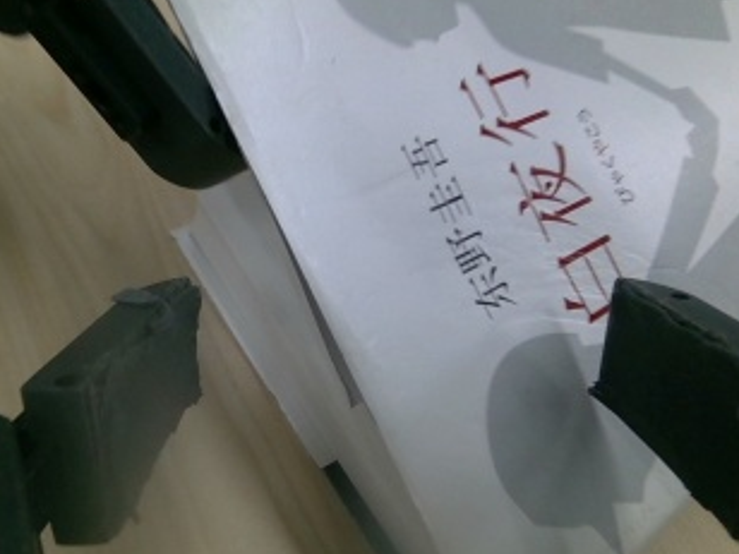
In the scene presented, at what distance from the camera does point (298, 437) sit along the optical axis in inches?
5.55

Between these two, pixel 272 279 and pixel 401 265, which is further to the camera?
pixel 272 279

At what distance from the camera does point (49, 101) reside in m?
0.204

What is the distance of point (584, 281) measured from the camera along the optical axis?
0.102 m

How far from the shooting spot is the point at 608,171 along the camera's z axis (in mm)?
124

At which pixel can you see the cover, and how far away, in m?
(514, 142), 0.112 m

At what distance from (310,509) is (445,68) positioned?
109mm

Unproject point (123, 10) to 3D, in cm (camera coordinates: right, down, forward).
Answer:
(-3.8, -4.1, 7.9)

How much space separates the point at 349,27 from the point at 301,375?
9.3cm

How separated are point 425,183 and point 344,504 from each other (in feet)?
0.284

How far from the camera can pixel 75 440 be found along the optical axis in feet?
0.194

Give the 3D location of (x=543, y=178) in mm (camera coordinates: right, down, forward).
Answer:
(38, -22, 116)

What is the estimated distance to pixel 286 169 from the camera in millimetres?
95

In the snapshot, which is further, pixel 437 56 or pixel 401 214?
pixel 437 56

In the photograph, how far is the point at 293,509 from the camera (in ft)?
0.427

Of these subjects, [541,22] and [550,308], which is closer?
[550,308]

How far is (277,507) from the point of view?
130 mm
